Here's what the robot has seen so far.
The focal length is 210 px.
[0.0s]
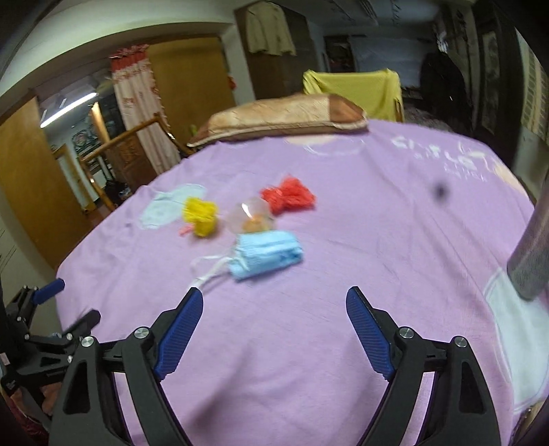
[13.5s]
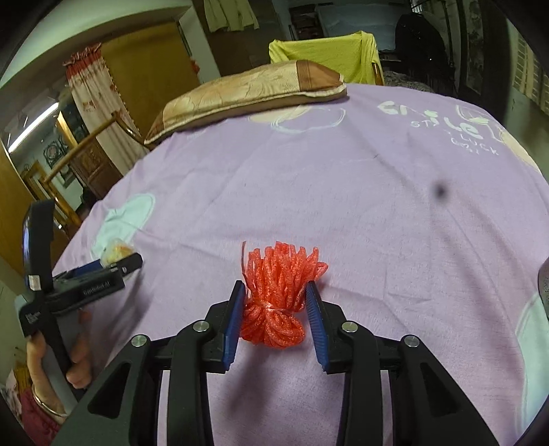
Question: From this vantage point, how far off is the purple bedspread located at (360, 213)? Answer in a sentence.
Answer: It's roughly 0.182 metres from the lens.

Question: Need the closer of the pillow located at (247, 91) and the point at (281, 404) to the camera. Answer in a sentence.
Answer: That would be the point at (281, 404).

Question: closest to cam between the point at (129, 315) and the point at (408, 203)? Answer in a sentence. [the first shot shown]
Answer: The closer one is the point at (129, 315).

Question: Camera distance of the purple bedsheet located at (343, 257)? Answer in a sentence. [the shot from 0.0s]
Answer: The camera is 0.211 metres from the purple bedsheet located at (343, 257).

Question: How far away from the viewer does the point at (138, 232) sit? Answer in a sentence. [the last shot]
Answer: The camera is 0.257 metres from the point at (138, 232).

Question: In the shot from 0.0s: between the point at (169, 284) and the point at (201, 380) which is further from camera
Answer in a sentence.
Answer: I'd go with the point at (169, 284).

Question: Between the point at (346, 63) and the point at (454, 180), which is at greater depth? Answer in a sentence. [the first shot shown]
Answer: The point at (346, 63) is more distant.

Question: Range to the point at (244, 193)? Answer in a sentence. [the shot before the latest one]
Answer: I'd estimate 0.353 metres.

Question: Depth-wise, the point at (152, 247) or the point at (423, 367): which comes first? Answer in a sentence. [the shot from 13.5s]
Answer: The point at (423, 367) is nearer.

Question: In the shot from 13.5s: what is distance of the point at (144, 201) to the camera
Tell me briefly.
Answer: 0.313 metres.

